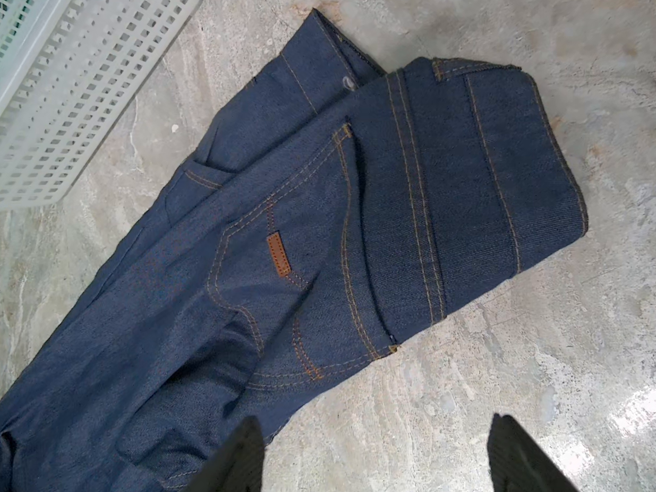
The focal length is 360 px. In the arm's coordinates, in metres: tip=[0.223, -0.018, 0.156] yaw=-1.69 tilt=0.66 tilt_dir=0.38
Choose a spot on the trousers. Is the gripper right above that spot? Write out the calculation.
Trousers: pixel (366, 192)
Going straight down, the gripper lands at: (446, 341)
Error right in the picture ≈ -0.051 m
Error up in the picture ≈ 0.094 m
Picture right, in the arm's axes = (cos(yaw), sin(yaw)) = (cos(-1.69), sin(-1.69)) = (-0.119, -0.993)
Picture up, in the arm's axes = (-sin(yaw), cos(yaw)) = (0.993, -0.119)
Move = error right * picture right + error up * picture up = -0.051 * (-0.119, -0.993) + 0.094 * (0.993, -0.119) = (0.099, 0.039) m
Target = tip + move = (0.223, -0.018) + (0.099, 0.039) = (0.322, 0.021) m
Length of the move = sqrt(0.099^2 + 0.039^2) = 0.106 m
Lined up (within 0.02 m)? 0.106 >= 0.02, so no
